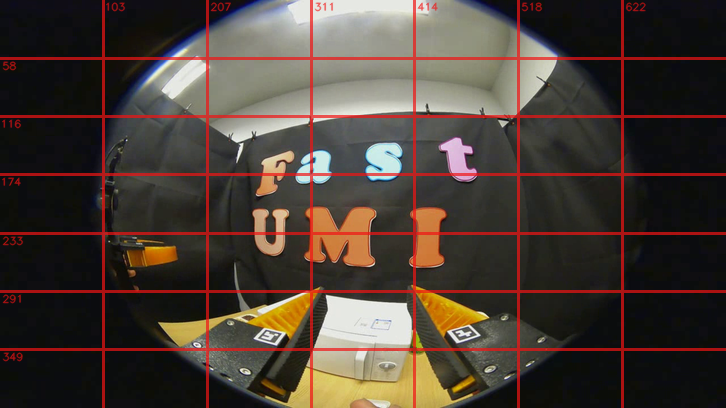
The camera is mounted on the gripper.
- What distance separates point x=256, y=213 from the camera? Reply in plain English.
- Measured from the camera, point x=256, y=213 is 36.6 inches away.
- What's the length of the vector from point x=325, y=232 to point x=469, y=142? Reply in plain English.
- The real-world distance between point x=325, y=232 and point x=469, y=142 is approximately 35.9 inches.
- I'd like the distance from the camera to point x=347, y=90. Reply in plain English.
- The camera depth at point x=347, y=90 is 56.5 inches.
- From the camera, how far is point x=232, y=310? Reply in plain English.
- Measured from the camera, point x=232, y=310 is 30.6 inches away.
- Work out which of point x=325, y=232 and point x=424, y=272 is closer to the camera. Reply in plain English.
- In the depth comparison of point x=325, y=232 and point x=424, y=272, the closer one is point x=424, y=272.
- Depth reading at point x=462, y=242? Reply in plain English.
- Seen from the camera, point x=462, y=242 lies at a depth of 27.3 inches.
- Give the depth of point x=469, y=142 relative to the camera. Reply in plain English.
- From the viewpoint of this photo, point x=469, y=142 is 30.4 inches away.
